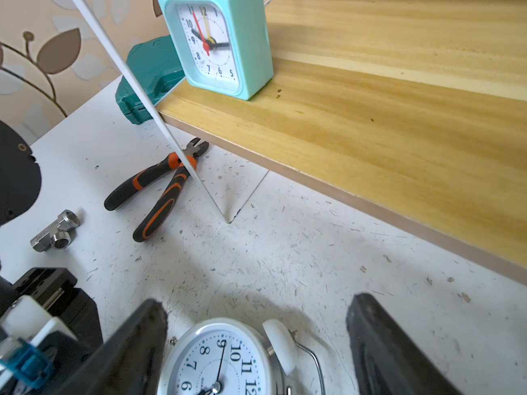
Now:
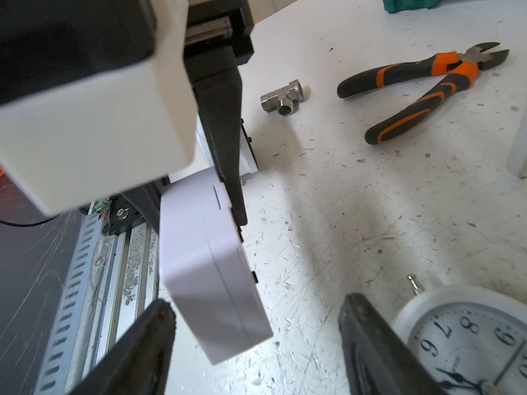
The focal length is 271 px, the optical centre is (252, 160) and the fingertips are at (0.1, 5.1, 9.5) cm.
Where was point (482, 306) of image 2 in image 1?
[208, 332]
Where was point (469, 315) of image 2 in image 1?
[203, 343]
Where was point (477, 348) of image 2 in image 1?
[210, 362]
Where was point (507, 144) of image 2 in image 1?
[220, 203]
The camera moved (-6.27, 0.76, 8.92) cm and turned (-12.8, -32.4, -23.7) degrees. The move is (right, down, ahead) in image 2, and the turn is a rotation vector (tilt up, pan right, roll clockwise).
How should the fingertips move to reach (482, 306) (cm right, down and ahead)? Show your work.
In image 1: (208, 332)
Lens distortion: small
Corrected for the turn = (208, 332) rotated by (12.8, 32.4, 23.7) degrees = (310, 260)
Shift in x = 310 - 482 = -172 px
Pixels from centre = 310 - 252 = 58 px
Depth = (focal length · move right - pixels from centre · move ahead) / shift = (271 · (-6.27) - 58 · 8.92) / (-172) = (-1699.17 - 517.36) / (-172) = -2216.53 / (-172) = 12.9 cm
Right of the camera ≈ 11.0 cm
Down from the camera ≈ 6.5 cm
From the fingertips = (right, down, depth) - fingertips = (11.0, 6.5, 12.9) - (0.1, 5.1, 9.5) = (10.9, 1.4, 3.4) cm
Would closing now pinch that exact spot? no
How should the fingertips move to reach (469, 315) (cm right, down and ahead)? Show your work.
In image 1: (203, 343)
Lens distortion: small
Corrected for the turn = (203, 343) rotated by (12.8, 32.4, 23.7) degrees = (302, 265)
Shift in x = 302 - 469 = -167 px
Pixels from centre = 302 - 252 = 50 px
Depth = (focal length · move right - pixels from centre · move ahead) / shift = (271 · (-6.27) - 50 · 8.92) / (-167) = (-1699.17 - 446) / (-167) = -2145.17 / (-167) = 12.8 cm
Right of the camera ≈ 10.2 cm
Down from the camera ≈ 6.8 cm
From the fingertips = (right, down, depth) - fingertips = (10.2, 6.8, 12.8) - (0.1, 5.1, 9.5) = (10.1, 1.7, 3.3) cm
Would closing now pinch that exact spot? no
